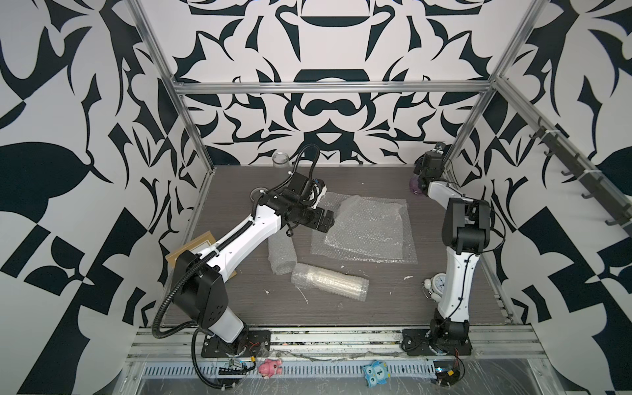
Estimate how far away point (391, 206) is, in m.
1.039
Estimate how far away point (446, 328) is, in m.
0.659
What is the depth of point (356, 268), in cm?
91.1
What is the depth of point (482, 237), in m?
0.614
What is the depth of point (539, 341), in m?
0.768
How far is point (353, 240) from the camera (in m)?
0.962
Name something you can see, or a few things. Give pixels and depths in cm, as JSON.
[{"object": "front bubble-wrapped cylinder", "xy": [307, 277], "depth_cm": 83.2}, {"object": "black hook rail", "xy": [557, 146], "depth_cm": 65.5}, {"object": "white alarm clock", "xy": [430, 285], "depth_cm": 83.3}]
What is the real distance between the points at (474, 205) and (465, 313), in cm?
28.3
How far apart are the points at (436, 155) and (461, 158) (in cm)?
42.0
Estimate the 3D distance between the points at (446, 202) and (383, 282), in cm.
36.4
